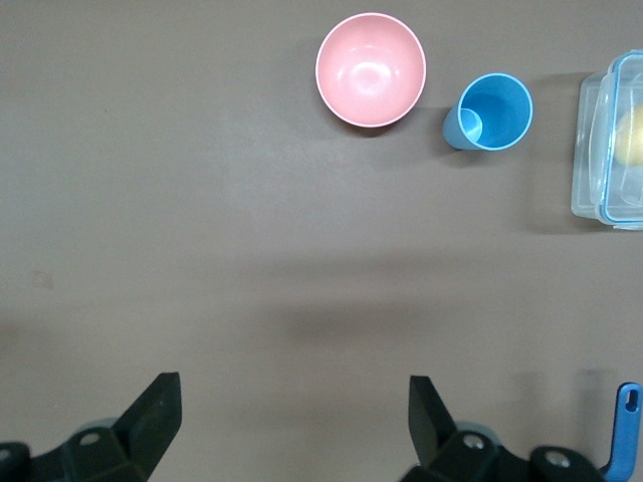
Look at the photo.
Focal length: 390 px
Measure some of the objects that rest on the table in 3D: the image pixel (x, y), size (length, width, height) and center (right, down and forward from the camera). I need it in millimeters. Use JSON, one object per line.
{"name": "blue cup", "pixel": [494, 111], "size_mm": [86, 80, 104], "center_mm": [192, -150, 477]}
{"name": "pink bowl", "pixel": [371, 67], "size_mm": [133, 128, 48], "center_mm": [61, -214, 500]}

